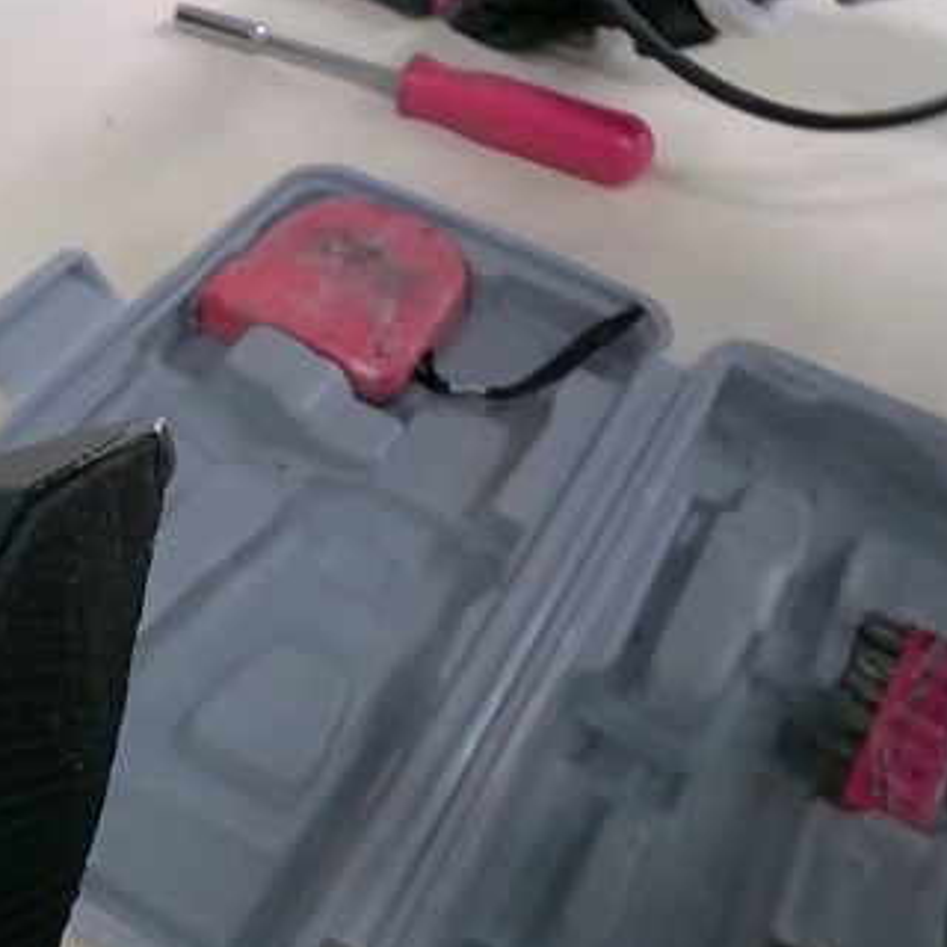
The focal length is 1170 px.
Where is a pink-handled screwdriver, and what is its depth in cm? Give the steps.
Position in the image: (510, 116)
Opposite edges: (181, 4), (650, 160)
Span in the image = √((650 - 181)² + (160 - 4)²) = 494 px
Real span ≈ 17.8 cm
Distance = focal length · real span / span in the image = 1170 · 17.8 / 494 = 42.2 cm
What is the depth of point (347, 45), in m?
0.425
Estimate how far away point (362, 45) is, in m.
0.426
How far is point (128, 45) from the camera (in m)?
0.409
